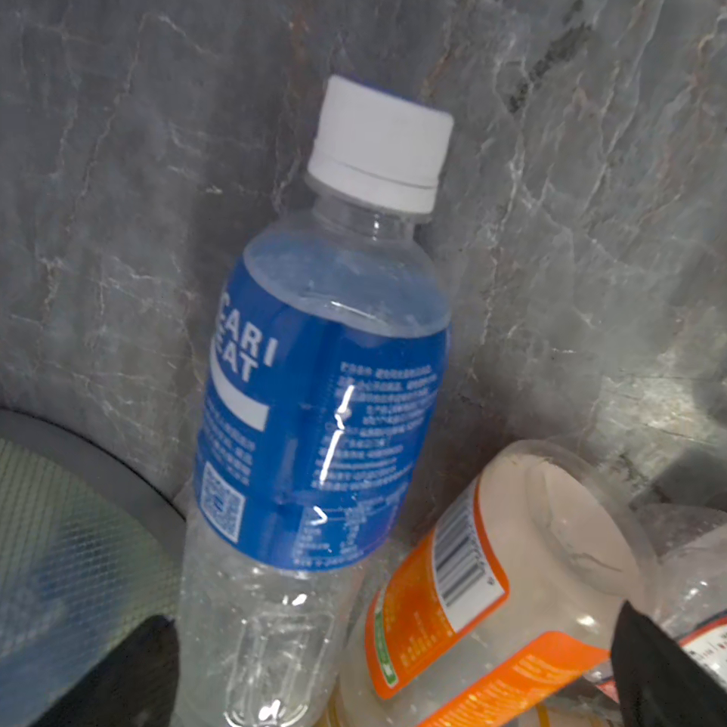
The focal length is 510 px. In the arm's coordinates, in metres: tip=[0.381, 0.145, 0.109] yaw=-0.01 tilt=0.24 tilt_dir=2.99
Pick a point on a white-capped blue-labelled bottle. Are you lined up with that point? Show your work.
White-capped blue-labelled bottle: at (330, 340)
Going straight down, the gripper lands at: (454, 384)
Error right in the picture: about -0.022 m
Error up in the picture: about 0.039 m
Picture right, in the arm's axes = (cos(yaw), sin(yaw)) = (cos(-0.01), sin(-0.01)) = (1.000, -0.010)
Picture up, in the arm's axes = (-sin(yaw), cos(yaw)) = (0.010, 1.000)
Move = error right * picture right + error up * picture up = -0.022 * (1.000, -0.010) + 0.039 * (0.010, 1.000) = (-0.022, 0.039) m
Goal = tip + move = (0.381, 0.145) + (-0.022, 0.039) = (0.359, 0.184) m
Distance to move = sqrt((-0.022)^2 + 0.039^2) = 0.045 m
Lined up (within 0.02 m)? 0.045 >= 0.02, so no
